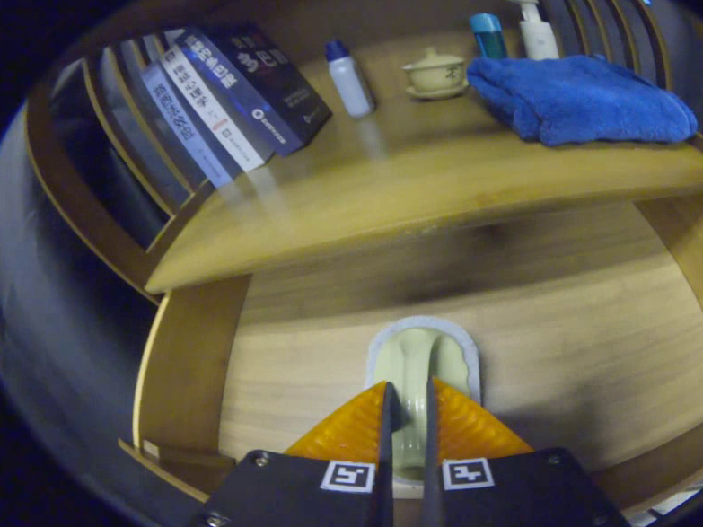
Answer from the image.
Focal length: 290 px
How long would a straight line from the countertop seen at (406, 187) to the saucer seen at (439, 94) be? (in cm) Digits only. Answer: 21.7
Q: distance between the spot at pixel (558, 358) and the wooden drawer seen at (601, 363)? (in cm) Digits only. Answer: 3.7
Is the saucer seen at (439, 94) less than 40 cm away from where the picture was taken? (yes/no) Answer: Yes
